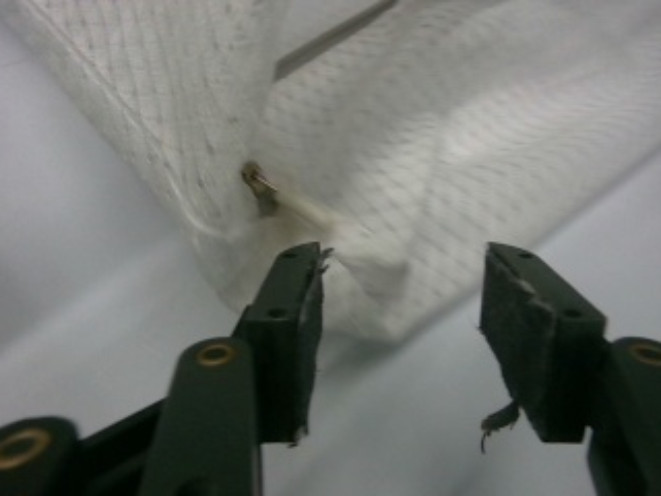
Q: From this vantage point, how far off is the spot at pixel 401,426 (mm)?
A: Roughly 131 millimeters.
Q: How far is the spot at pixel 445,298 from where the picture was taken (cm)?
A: Roughly 14.0 centimeters.
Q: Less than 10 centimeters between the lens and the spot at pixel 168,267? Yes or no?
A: No.
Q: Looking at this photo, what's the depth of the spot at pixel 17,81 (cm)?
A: Roughly 17.4 centimeters.
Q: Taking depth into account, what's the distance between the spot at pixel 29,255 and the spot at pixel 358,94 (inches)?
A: Roughly 4.9 inches.
